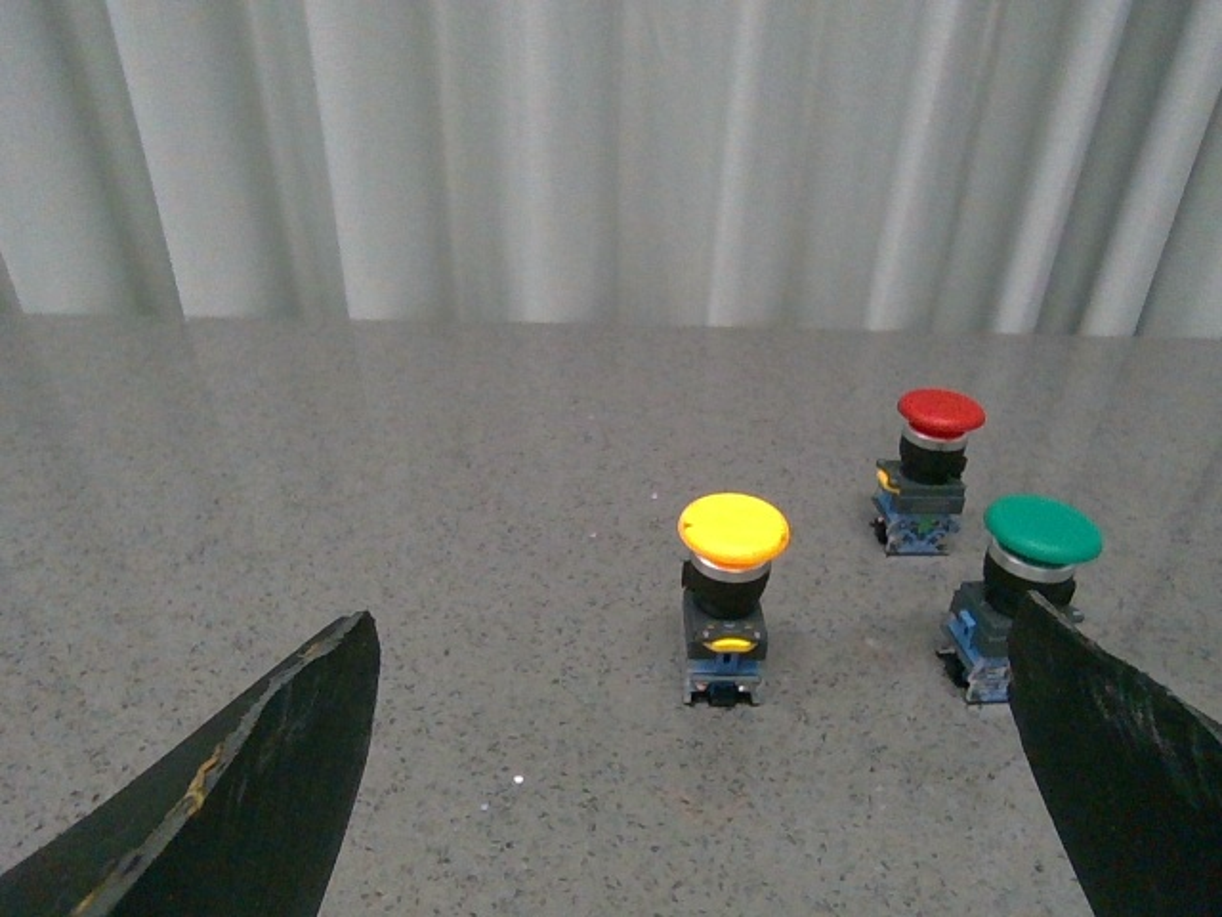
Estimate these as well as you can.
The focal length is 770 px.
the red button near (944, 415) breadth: 3.6 centimetres
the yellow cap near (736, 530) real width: 3.9 centimetres
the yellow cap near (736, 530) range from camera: 26.7 centimetres
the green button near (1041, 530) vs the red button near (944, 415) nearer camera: the green button
